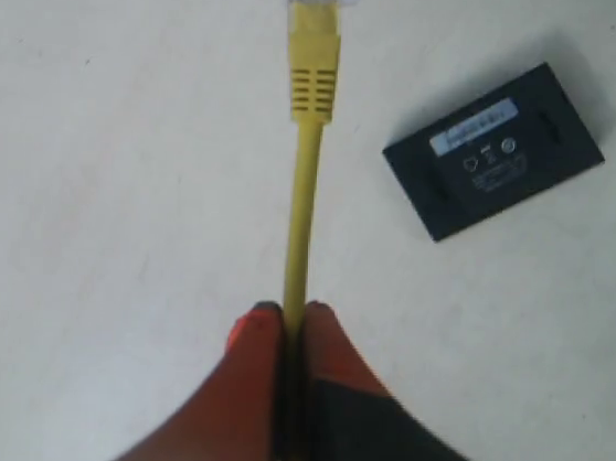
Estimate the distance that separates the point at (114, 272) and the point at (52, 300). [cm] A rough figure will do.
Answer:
It comes to 4cm.
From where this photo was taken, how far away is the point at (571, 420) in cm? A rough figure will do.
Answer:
About 28cm.
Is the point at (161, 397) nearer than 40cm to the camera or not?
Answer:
Yes
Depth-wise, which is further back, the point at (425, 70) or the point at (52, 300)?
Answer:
The point at (52, 300) is further.
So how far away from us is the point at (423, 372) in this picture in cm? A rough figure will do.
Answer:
Approximately 28cm.
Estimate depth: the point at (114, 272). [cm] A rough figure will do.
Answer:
That's 30cm.
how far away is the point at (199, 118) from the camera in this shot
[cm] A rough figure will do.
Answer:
Roughly 29cm.
